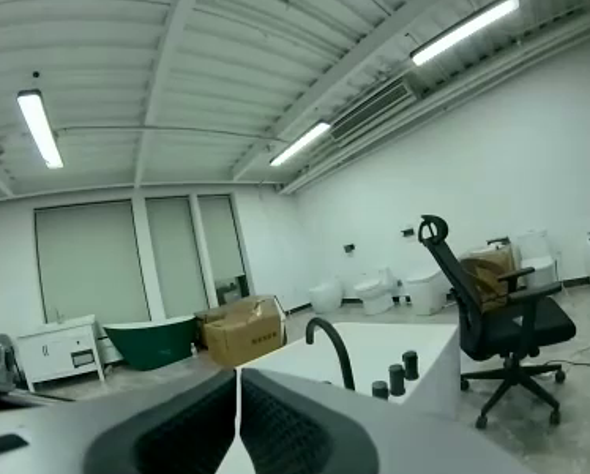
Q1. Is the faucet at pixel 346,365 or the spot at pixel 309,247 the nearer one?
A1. faucet at pixel 346,365

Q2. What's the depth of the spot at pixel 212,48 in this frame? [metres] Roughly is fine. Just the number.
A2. 1.72

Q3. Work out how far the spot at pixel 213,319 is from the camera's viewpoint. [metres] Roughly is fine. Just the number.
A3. 2.85

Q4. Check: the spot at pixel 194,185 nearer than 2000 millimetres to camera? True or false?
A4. False

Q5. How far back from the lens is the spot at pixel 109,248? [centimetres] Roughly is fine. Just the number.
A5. 291

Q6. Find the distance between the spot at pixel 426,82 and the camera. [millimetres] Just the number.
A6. 3002

